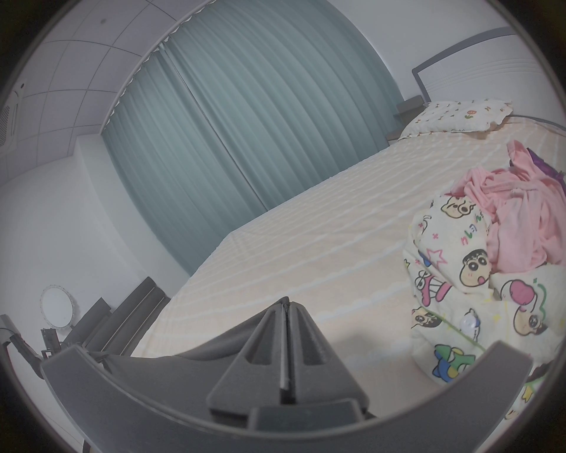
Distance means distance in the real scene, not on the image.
The vector from the spot at pixel (291, 200) to the spot at pixel (198, 246) has a length of 151.9 centimetres.
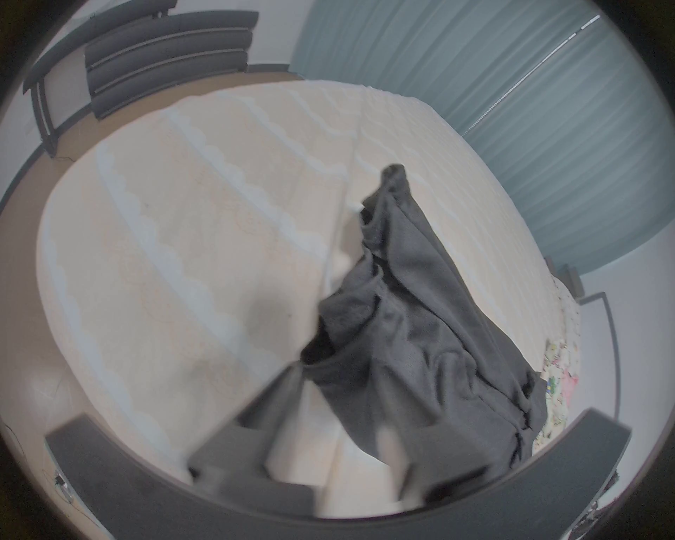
The vector from the spot at pixel (279, 190) to the spot at pixel (304, 312) has a length of 9.8 centimetres.
